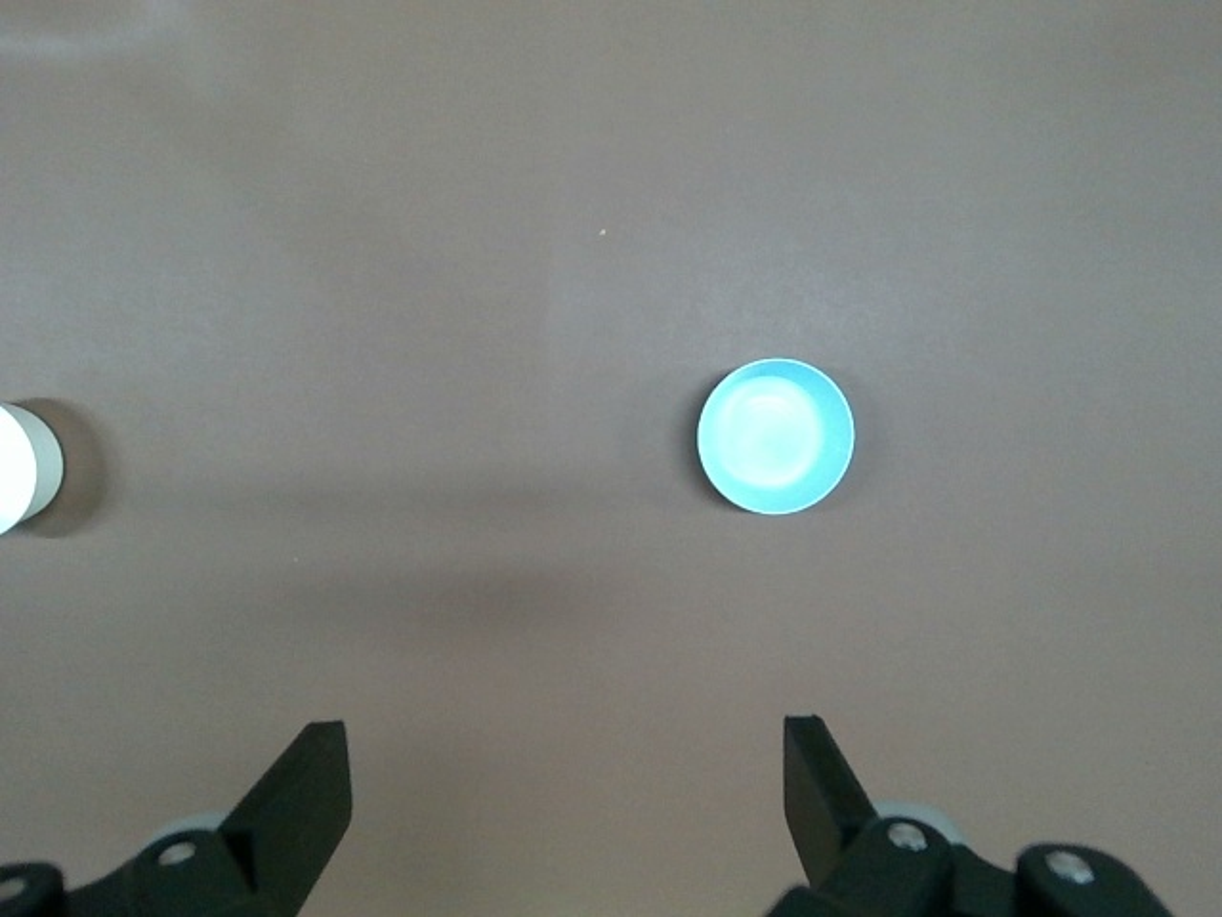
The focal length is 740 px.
1. is the blue bowl at pixel <778, 440> over 0.058 metres wide
A. Yes
B. No
A. Yes
2. Distance of the blue bowl at pixel <778, 440> relative to the white bowl at pixel <18, 469>?
A. 2.272 metres
B. 0.597 metres
C. 1.165 metres
B. 0.597 metres
3. Tell me how far into the scene the white bowl at pixel <18, 469> sits, measured from the camera.
A. 0.906 metres
B. 0.220 metres
C. 0.352 metres
D. 0.565 metres
D. 0.565 metres
